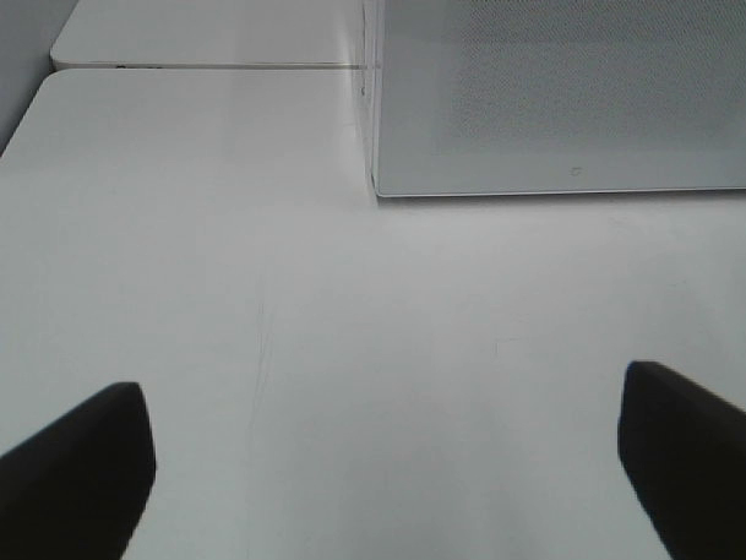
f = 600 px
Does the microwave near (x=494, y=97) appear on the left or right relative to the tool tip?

For the microwave, it's right.

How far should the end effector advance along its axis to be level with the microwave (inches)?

Approx. 14.8 inches.

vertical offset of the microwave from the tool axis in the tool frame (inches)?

The microwave is 1.2 inches up.

